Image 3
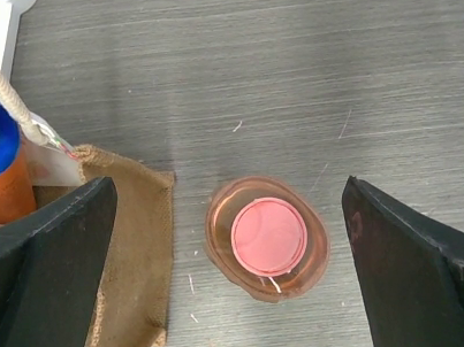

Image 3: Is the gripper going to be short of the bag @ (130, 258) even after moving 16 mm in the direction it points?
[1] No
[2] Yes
2
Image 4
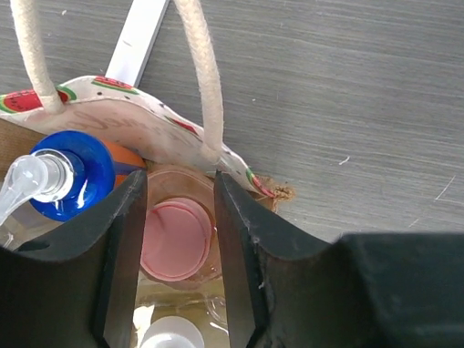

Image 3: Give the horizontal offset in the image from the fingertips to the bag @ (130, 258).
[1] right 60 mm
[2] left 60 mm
2
